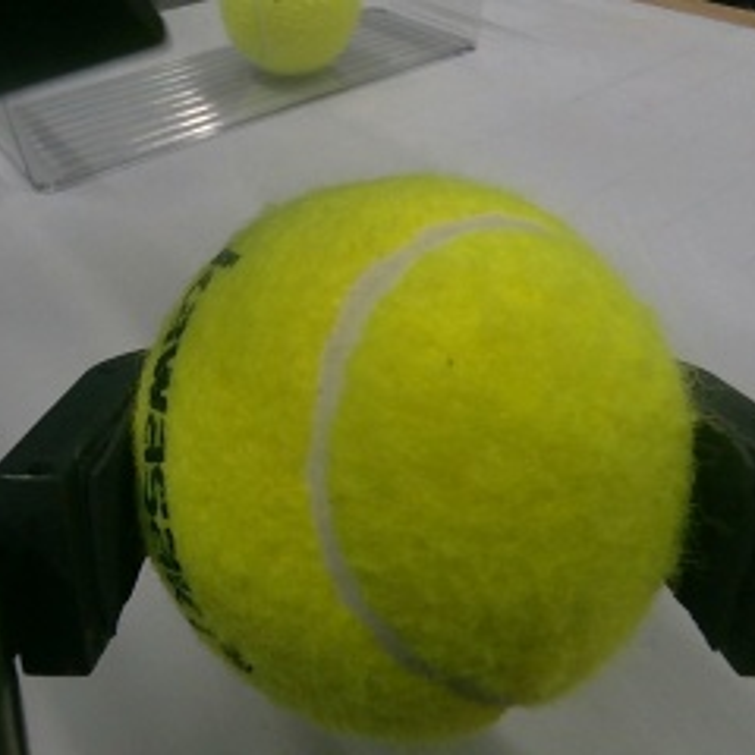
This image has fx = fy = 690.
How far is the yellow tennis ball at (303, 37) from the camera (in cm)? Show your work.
Actual size ~ 5.5 cm
Edge pixels: (231, 37), (347, 37)
Apparent size = 347 - 231 = 116 px
Distance = focal length * actual size / apparent size = 690 * 5.5 / 116 = 32.7 cm
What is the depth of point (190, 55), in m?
0.378
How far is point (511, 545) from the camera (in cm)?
5.4
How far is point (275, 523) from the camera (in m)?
0.054
